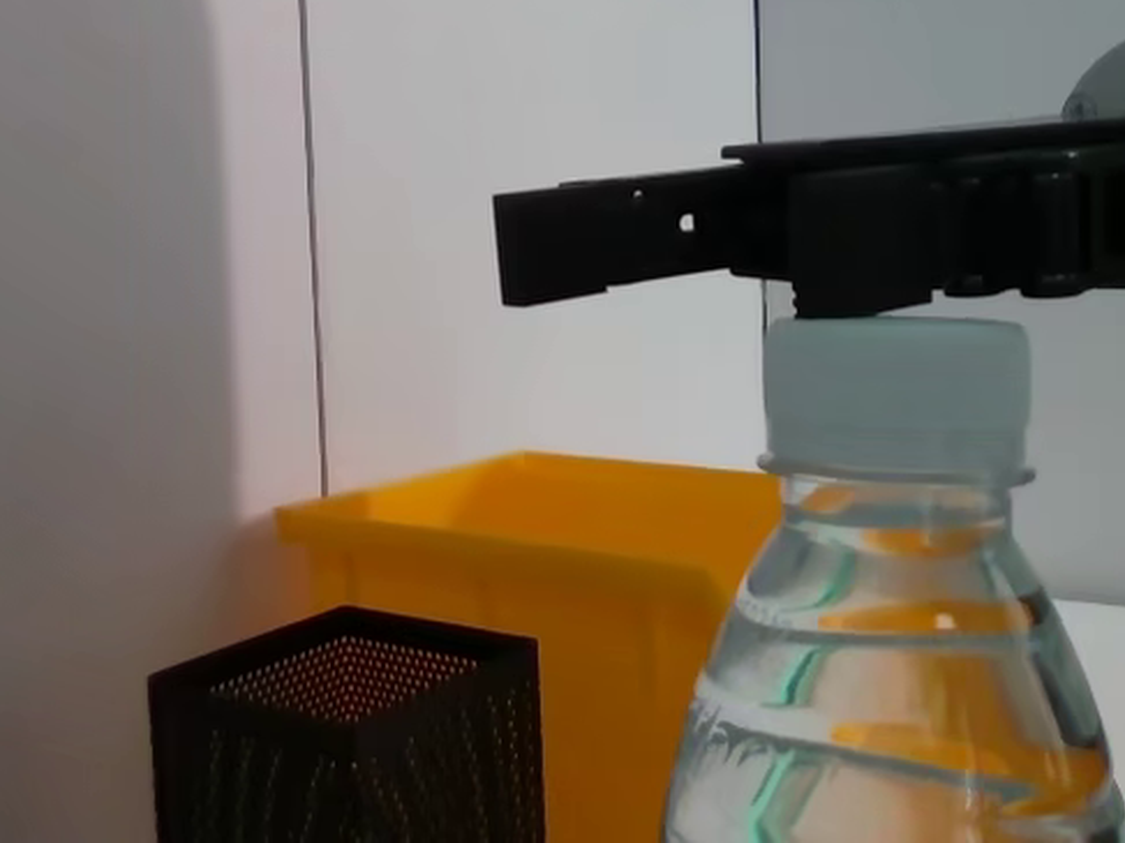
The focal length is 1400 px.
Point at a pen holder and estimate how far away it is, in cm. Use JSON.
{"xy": [340, 730], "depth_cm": 31.4}
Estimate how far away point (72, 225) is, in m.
0.452
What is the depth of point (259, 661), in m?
0.382
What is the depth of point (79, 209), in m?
0.454
